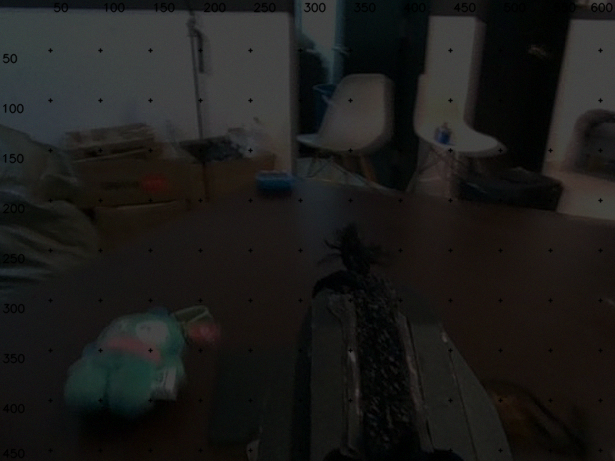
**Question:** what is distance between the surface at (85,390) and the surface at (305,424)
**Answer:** Roughly 299 millimeters.

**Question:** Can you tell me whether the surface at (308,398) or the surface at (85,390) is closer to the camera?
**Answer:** The surface at (308,398) sits closer.

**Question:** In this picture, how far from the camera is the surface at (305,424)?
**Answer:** The surface at (305,424) sits about 71 millimeters away.

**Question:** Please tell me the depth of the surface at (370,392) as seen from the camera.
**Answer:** Roughly 73 millimeters from the viewpoint.

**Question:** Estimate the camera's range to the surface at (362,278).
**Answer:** The surface at (362,278) sits about 104 millimeters away.

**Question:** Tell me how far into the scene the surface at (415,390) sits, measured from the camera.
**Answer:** Estimated at 74 millimeters.

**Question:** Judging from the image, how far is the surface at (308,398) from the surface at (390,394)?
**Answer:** 12 millimeters

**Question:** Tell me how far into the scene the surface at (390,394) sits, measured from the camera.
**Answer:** Approximately 73 millimeters.

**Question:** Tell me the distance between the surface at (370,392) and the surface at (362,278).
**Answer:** Straight line: 34 millimeters.

